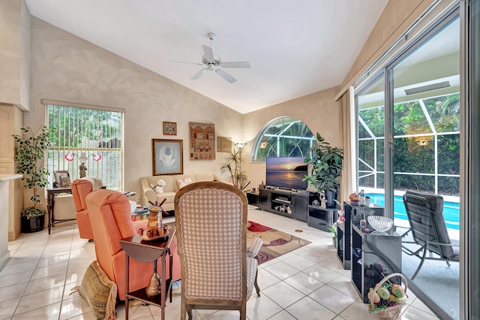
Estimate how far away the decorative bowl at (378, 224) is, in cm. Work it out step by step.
Endpoints: (367, 220), (393, 224)
Real span ≈ 24.6 cm
Apparent span = √((393 - 367)² + (224 - 220)²) = 26 px
Focal length ≈ 220 px
Distance from the camera = focal length × real span / apparent span = 220 × 24.6 / 26 = 208.2 cm
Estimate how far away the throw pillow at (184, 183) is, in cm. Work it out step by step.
Endpoints: (177, 185), (191, 178)
Real span ≈ 40.5 cm
Apparent span = √((191 - 177)² + (185 - 178)²) = 16 px
Distance from the camera = focal length × real span / apparent span = 220 × 40.5 / 16 = 556.9 cm
